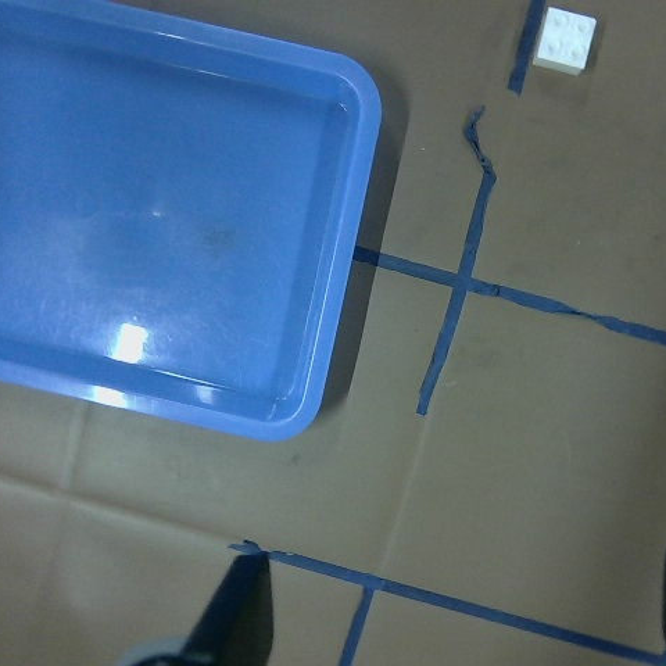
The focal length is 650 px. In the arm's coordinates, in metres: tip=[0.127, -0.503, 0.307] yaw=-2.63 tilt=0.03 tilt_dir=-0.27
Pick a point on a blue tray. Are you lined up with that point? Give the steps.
Blue tray: at (171, 167)
Where the gripper would land: (443, 372)
Offset right in the image ≈ -0.189 m
Offset up in the image ≈ 0.153 m
Image right, in the arm's axes = (cos(yaw), sin(yaw)) = (cos(-2.63), sin(-2.63)) = (-0.872, -0.490)
Image up, in the arm's axes = (-sin(yaw), cos(yaw)) = (0.490, -0.872)
Move = offset right × image right + offset up × image up = -0.189 × (-0.872, -0.490) + 0.153 × (0.490, -0.872) = (0.240, -0.041) m
Goal = tip + move = (0.127, -0.503) + (0.240, -0.041) = (0.367, -0.544) m
Distance to move = √(0.240² + (-0.041)²) = 0.243 m
Lined up (within 0.02 m)? 0.243 ≥ 0.02, so no
